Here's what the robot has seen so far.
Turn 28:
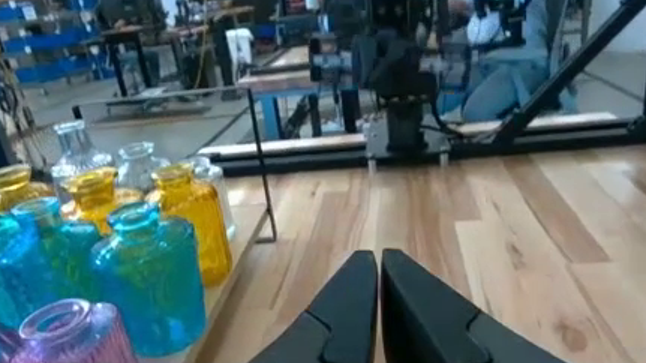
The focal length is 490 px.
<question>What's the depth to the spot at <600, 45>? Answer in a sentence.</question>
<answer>The spot at <600, 45> sits 0.645 m from the camera.</answer>
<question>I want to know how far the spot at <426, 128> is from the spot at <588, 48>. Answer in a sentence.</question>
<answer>Between the spot at <426, 128> and the spot at <588, 48>, the distance is 0.245 m.</answer>
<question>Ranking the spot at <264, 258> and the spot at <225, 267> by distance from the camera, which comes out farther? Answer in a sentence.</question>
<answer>In terms of distance to the camera, between the spot at <264, 258> and the spot at <225, 267> the larger belongs to the spot at <264, 258>.</answer>
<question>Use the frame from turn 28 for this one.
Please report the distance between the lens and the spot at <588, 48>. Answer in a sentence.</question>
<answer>The camera depth at the spot at <588, 48> is 0.651 m.</answer>
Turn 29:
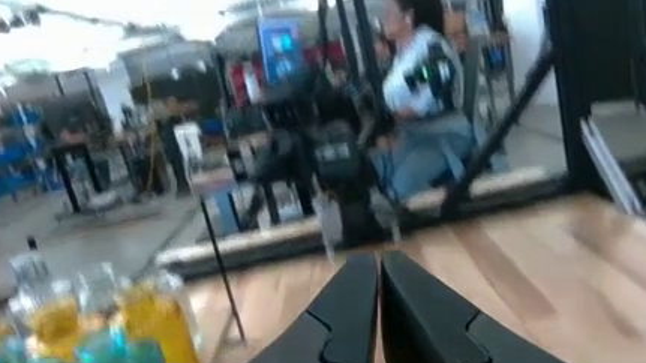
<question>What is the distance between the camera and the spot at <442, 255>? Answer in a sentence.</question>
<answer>Relative to the camera, the spot at <442, 255> sits at a depth of 0.659 m.</answer>
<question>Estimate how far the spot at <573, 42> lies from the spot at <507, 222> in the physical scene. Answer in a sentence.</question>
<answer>The distance from the spot at <507, 222> to the spot at <573, 42> is 0.279 m.</answer>
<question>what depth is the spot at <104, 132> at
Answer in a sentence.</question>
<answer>From where the picture was taken, the spot at <104, 132> is about 4.838 m away.</answer>
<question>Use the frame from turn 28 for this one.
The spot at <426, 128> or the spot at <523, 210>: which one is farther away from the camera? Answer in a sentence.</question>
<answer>Comparing how far the spot at <426, 128> and the spot at <523, 210> are from the camera, the farther is the spot at <426, 128>.</answer>
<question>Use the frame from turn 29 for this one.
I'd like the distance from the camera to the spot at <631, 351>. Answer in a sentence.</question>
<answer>The photo places the spot at <631, 351> at a depth of 0.392 m.</answer>
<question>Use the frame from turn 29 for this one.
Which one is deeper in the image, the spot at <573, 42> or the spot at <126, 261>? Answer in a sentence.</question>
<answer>Between the spot at <573, 42> and the spot at <126, 261>, the one that lies farther from the camera is the spot at <126, 261>.</answer>
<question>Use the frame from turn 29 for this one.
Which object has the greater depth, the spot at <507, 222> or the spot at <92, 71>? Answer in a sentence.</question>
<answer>From the camera's viewpoint, the farther of the spot at <507, 222> and the spot at <92, 71> is the spot at <92, 71>.</answer>
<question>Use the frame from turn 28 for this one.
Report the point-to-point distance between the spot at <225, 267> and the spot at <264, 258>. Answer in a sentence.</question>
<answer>A straight line from the spot at <225, 267> to the spot at <264, 258> would be 0.118 m long.</answer>
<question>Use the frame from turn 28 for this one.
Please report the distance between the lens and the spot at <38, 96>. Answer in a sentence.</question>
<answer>The spot at <38, 96> is at a depth of 4.758 m.</answer>
